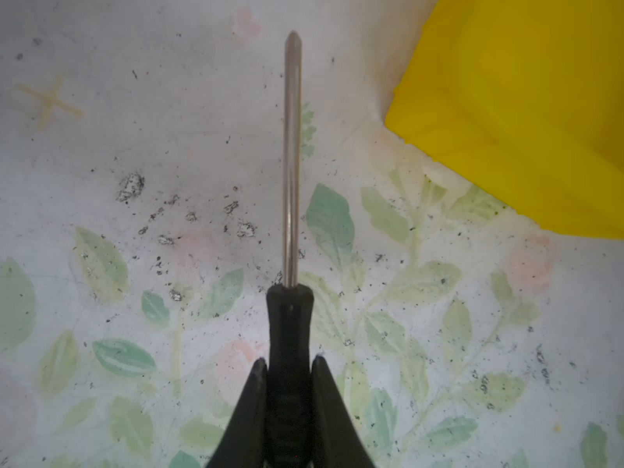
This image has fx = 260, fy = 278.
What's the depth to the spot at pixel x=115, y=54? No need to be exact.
6 inches
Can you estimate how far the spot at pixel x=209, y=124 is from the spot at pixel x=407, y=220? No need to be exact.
6 inches
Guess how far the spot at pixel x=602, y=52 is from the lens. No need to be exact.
8 inches
